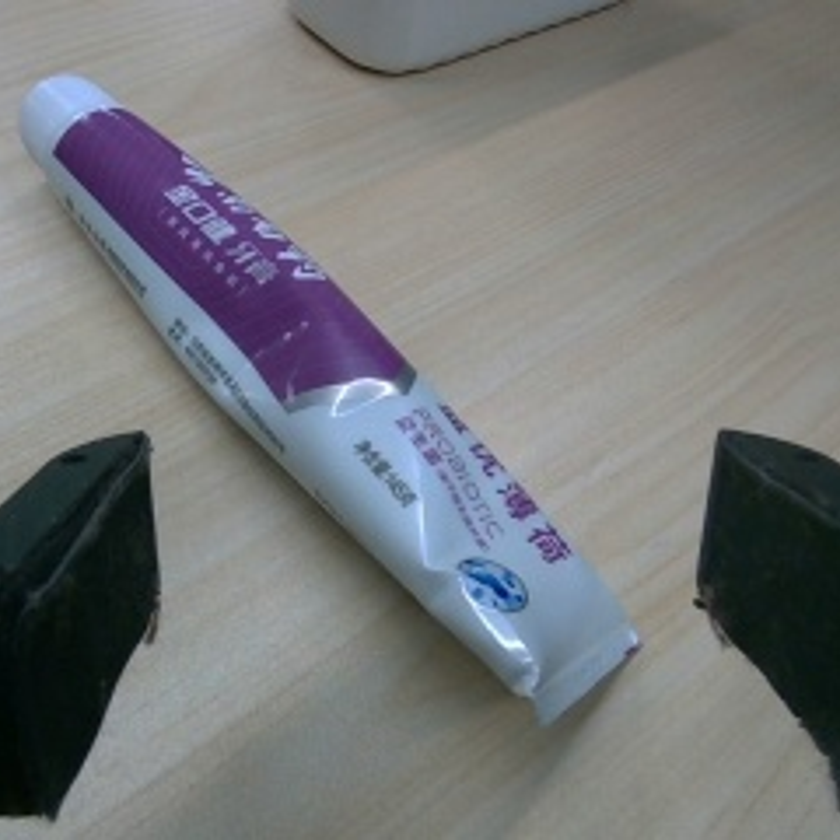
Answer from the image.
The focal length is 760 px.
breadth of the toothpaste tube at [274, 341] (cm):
3
